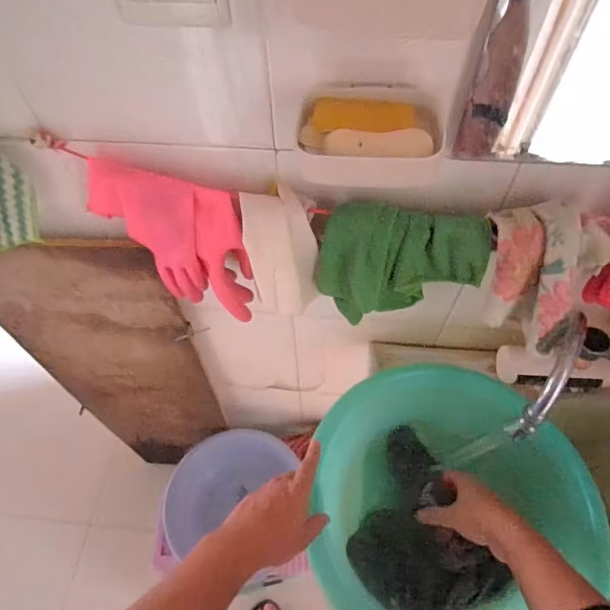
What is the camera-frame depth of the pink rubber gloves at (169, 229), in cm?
52.1
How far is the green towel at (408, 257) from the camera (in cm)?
49.3
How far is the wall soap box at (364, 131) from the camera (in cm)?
36.7
